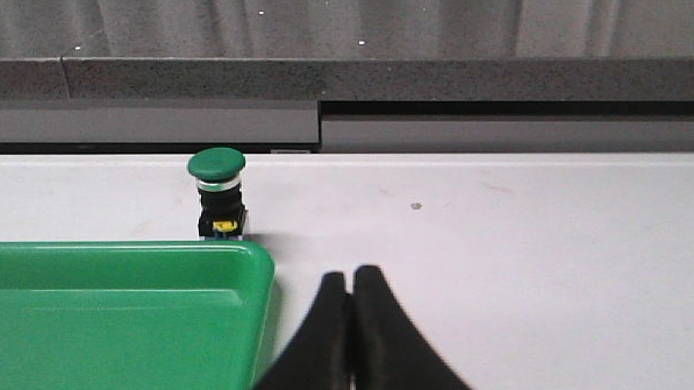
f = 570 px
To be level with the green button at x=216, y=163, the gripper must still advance 26 cm.
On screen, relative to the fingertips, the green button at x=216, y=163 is higher.
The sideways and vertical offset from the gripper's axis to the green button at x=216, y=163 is 9 cm to the left and 7 cm down.
